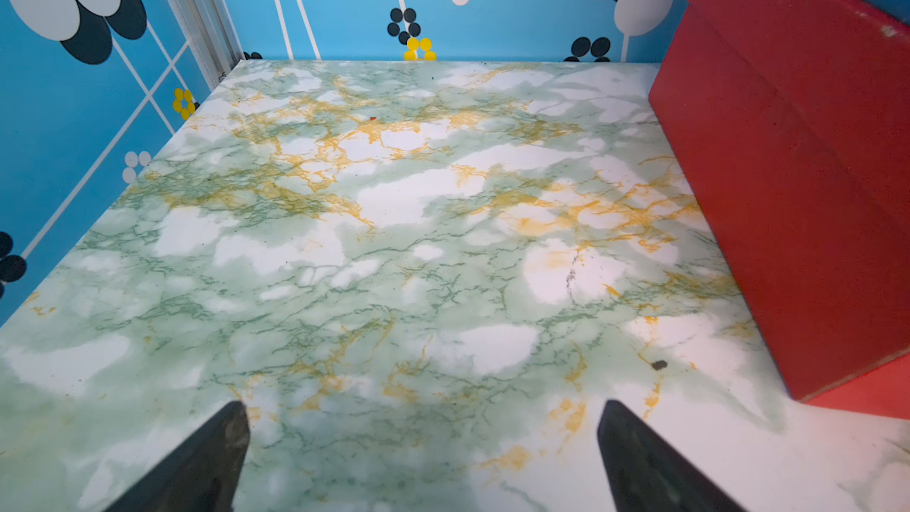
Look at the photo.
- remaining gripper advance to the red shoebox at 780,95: 12.3 cm.
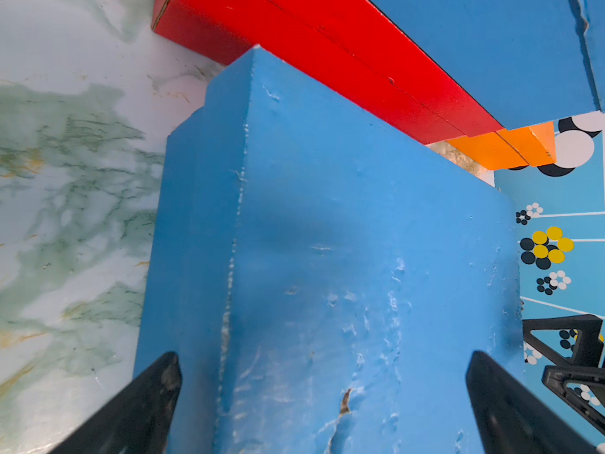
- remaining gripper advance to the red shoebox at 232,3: 13.3 cm.
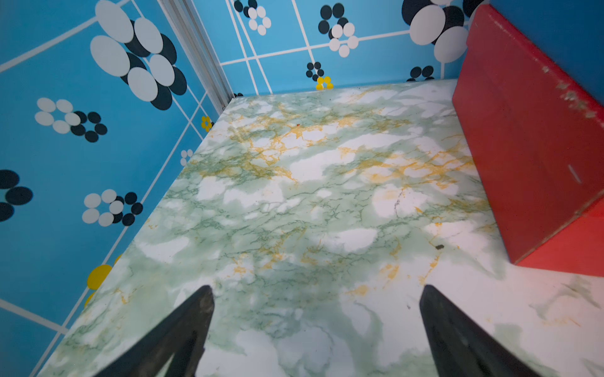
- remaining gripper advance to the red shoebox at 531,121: 9.9 cm.
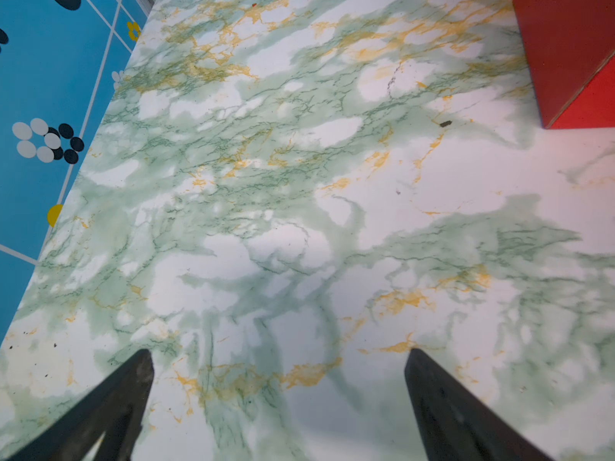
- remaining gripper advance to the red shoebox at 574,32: 10.7 cm.
